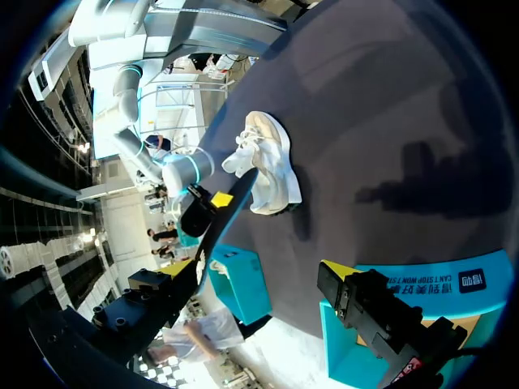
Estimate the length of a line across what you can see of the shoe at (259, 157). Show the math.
Real size ≈ 21.8 cm
Edges: (242, 132), (290, 203)
Size in the image = √((290 − 242)² + (203 − 132)²) = 86 px
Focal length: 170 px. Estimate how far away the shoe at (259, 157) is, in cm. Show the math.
Depth = focal length × real size ÷ size in the image = 170 × 21.8 ÷ 86 = 43.1 cm
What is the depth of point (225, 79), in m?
2.056
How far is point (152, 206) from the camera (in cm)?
614.0
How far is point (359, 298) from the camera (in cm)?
6.1
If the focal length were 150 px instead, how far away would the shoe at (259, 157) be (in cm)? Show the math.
Depth = focal length × real size ÷ size in the image = 150 × 21.8 ÷ 86 = 38.0 cm
